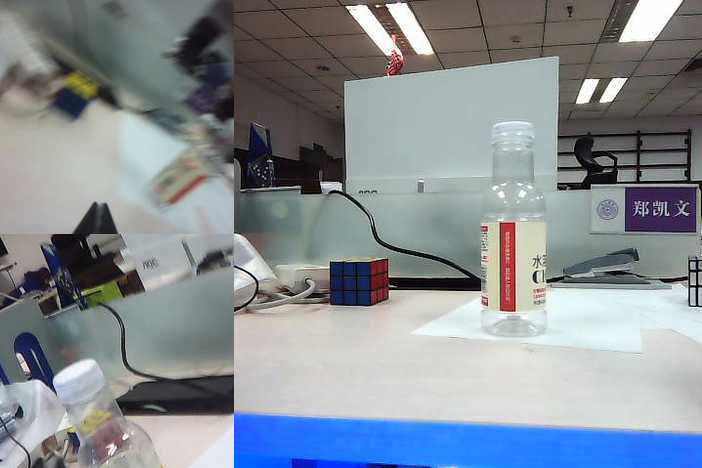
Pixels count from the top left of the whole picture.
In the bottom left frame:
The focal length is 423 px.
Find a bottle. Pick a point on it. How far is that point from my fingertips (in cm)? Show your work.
Where the fingertips would meet: at (48, 463), depth ≈ 9.6 cm
Bottle: at (120, 458), depth ≈ 33.0 cm
Forward = object depth − fingertip depth = 33.0 − 9.6 = 23.4 cm
Right of the fingertips ≈ 3.4 cm
Down from the fingertips ≈ 8.7 cm
Distance = √(forward² + right² + down²) = √(23.4² + 3.4² + 8.7²) = 25.2 cm
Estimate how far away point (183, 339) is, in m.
0.777
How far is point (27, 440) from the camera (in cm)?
69.8
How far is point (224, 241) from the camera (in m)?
0.814
